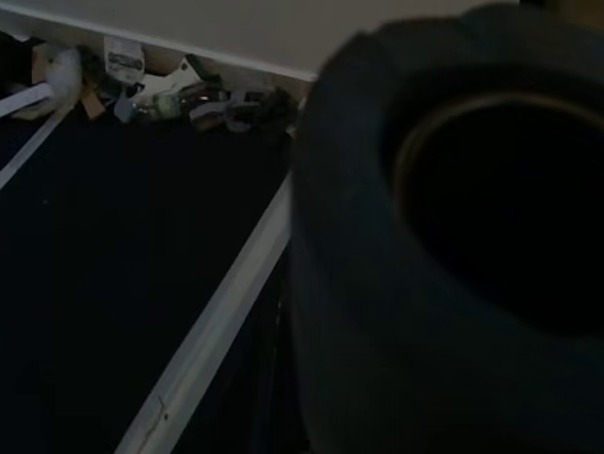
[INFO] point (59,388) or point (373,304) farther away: point (59,388)
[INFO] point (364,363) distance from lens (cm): 7.0
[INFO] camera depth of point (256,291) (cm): 65.9
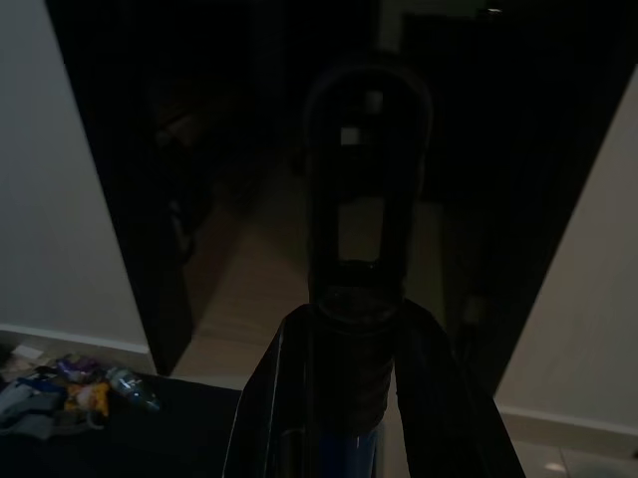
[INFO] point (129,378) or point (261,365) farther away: point (129,378)
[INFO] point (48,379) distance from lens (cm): 69.8
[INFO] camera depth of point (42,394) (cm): 67.3
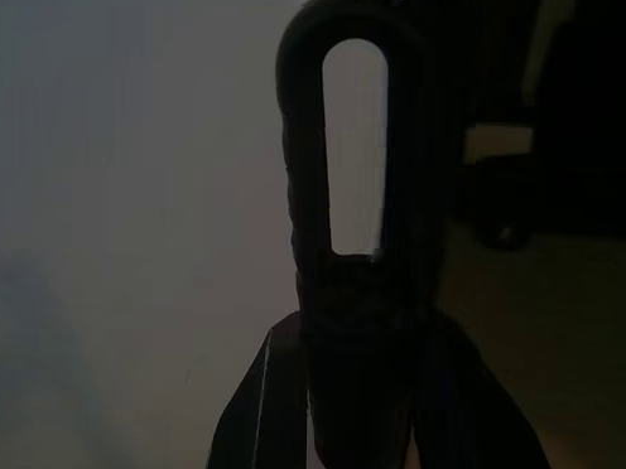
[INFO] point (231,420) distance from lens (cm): 7.7
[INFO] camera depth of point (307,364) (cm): 8.5
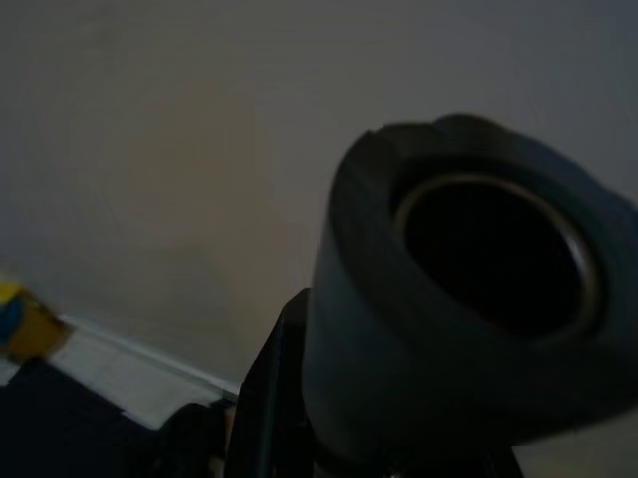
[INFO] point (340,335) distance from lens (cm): 6.1
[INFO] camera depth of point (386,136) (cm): 7.0
